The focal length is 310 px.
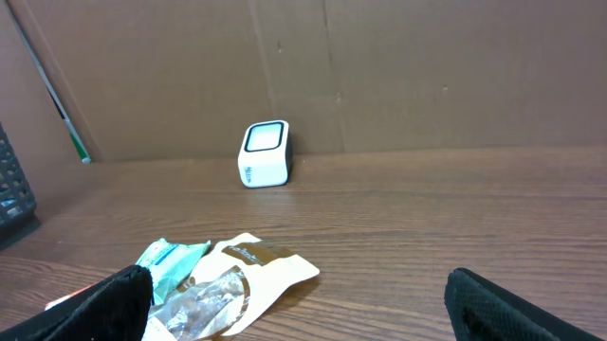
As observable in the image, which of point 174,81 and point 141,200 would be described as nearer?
point 141,200

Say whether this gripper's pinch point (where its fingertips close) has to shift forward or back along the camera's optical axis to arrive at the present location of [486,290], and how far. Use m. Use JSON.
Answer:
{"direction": "back", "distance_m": 0.019}

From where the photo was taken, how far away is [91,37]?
0.73 metres

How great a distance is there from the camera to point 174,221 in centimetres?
51.7

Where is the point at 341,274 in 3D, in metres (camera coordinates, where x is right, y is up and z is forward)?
(0.046, -0.117, 0.344)

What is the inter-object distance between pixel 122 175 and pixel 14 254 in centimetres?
29.0

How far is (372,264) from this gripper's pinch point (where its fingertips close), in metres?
0.28

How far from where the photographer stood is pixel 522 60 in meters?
0.48

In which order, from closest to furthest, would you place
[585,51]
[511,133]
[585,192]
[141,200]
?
[585,192] → [585,51] → [511,133] → [141,200]

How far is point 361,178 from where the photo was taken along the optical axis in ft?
1.76

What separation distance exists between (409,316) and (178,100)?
67.2 centimetres

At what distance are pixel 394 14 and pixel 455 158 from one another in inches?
10.57

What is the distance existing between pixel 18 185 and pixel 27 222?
7.4 cm

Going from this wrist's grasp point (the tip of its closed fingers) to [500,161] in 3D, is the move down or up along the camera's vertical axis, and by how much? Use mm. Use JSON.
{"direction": "up", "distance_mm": 48}

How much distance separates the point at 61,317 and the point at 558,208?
48.2cm

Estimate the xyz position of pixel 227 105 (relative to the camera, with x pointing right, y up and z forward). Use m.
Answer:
(-0.167, 0.145, 0.697)

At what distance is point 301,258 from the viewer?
1.157ft

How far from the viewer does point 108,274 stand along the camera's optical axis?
0.42 metres

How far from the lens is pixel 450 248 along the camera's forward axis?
349 millimetres

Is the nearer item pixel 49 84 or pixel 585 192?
pixel 585 192

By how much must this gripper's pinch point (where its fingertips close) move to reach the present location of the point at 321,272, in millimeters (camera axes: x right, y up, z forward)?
(23, -83, 258)

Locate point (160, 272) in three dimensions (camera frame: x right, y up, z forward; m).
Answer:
(-0.162, -0.119, 0.354)

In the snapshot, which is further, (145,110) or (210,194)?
(145,110)

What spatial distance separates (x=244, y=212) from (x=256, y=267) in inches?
6.71

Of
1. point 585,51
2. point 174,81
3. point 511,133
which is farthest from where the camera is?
point 174,81

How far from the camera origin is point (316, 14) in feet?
1.81

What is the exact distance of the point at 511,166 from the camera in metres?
0.48
